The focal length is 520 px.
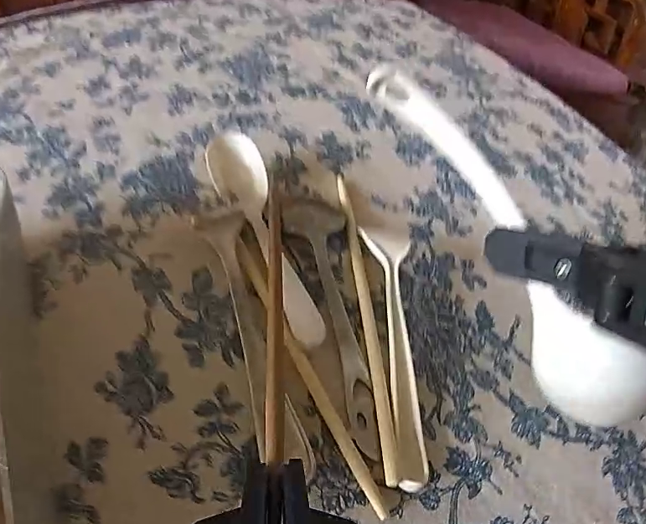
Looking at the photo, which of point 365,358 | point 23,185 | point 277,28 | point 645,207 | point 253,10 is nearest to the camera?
point 365,358

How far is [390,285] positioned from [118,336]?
0.123 meters

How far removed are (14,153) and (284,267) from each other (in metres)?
0.223

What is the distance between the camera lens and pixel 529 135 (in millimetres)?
421

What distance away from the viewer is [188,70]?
1.409ft

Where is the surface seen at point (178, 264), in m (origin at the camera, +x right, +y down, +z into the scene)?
(-0.070, 0.000, 0.247)

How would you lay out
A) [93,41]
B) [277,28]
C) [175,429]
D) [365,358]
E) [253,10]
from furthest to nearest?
1. [253,10]
2. [277,28]
3. [93,41]
4. [365,358]
5. [175,429]

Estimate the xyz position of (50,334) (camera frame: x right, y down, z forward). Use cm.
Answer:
(-12.1, 2.9, 20.6)

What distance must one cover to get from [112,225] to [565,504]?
25.9 cm

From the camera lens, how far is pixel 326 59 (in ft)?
1.573

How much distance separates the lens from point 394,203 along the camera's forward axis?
307 mm

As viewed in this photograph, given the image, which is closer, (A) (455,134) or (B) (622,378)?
(B) (622,378)

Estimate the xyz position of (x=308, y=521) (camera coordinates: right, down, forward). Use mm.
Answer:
(-2, 51, 93)

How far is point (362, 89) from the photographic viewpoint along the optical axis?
0.432m

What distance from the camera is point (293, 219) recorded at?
277 millimetres

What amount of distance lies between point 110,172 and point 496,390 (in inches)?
9.95

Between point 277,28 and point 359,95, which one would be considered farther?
point 277,28

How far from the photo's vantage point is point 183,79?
41.2cm

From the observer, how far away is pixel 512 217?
189 millimetres

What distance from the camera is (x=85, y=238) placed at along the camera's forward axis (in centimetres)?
25.4

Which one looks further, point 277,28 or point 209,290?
point 277,28

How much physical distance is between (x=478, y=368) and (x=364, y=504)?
86mm

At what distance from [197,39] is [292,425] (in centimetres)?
44.3
